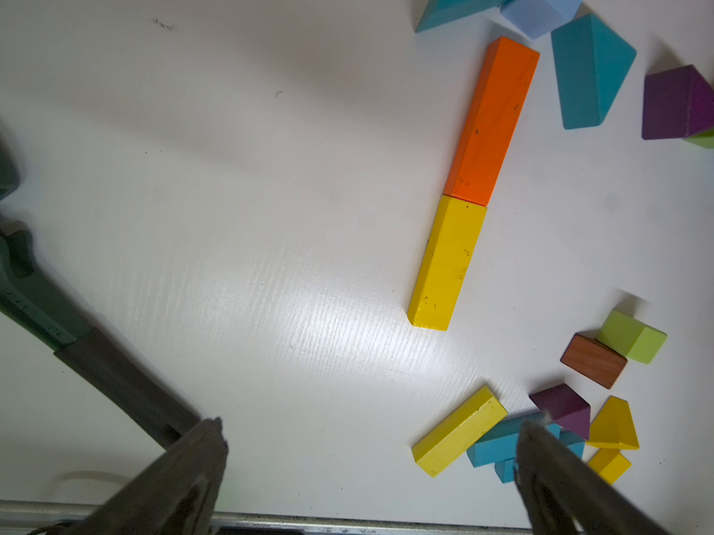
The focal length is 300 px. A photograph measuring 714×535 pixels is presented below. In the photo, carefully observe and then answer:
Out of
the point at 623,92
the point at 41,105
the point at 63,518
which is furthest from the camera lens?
the point at 63,518

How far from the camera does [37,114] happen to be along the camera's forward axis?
16.4cm

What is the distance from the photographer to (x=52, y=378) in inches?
8.12

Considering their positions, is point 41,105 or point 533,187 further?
point 533,187

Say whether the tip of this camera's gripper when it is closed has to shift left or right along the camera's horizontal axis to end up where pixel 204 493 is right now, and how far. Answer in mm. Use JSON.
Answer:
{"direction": "left", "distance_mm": 48}

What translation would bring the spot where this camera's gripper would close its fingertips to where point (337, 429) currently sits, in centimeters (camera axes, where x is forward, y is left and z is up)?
(15.9, 2.1, -7.8)

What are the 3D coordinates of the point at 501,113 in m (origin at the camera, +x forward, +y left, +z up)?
(0.182, -0.090, 0.090)

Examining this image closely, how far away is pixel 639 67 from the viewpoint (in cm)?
19.9

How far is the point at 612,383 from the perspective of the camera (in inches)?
9.76

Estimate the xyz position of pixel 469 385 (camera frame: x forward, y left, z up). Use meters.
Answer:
(0.262, -0.100, -0.098)

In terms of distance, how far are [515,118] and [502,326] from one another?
15.1 centimetres

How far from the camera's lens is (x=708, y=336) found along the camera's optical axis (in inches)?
11.38

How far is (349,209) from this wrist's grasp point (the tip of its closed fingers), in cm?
13.6

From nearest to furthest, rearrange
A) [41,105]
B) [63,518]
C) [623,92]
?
[41,105], [623,92], [63,518]

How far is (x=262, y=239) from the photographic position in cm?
19.9

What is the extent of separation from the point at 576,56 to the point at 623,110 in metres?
0.07

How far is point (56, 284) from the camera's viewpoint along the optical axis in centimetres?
19.0

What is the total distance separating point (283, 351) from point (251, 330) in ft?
0.09

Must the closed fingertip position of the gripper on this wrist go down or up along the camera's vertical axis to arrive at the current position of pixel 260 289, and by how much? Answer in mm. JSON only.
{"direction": "up", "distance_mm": 36}

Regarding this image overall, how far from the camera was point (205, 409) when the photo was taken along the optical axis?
0.23 metres

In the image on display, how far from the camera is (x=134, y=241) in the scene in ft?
0.62

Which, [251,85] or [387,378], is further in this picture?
[387,378]

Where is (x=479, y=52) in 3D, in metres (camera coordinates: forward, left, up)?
(0.183, -0.077, 0.126)

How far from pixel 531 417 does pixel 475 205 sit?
0.702ft

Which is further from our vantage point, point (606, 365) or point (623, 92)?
point (606, 365)

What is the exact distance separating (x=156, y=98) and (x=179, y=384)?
0.17 metres

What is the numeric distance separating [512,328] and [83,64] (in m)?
0.32
